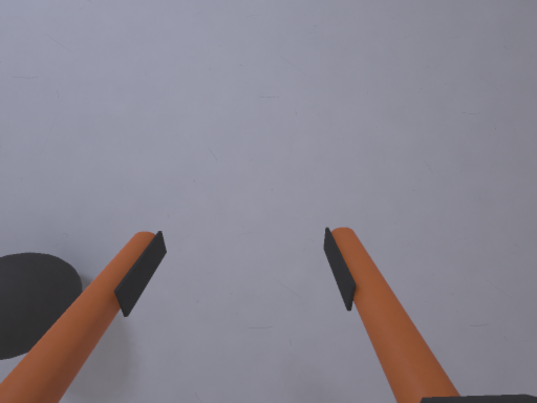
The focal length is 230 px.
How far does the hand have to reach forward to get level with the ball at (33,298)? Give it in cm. 1.6
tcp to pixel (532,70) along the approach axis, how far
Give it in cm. 19.5
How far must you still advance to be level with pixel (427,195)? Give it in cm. 11.9
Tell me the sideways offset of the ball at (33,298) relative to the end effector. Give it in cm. 13.2 to the left
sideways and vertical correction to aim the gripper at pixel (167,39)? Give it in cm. 8.0 to the left / 10.6 up
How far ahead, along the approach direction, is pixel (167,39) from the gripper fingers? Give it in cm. 17.3
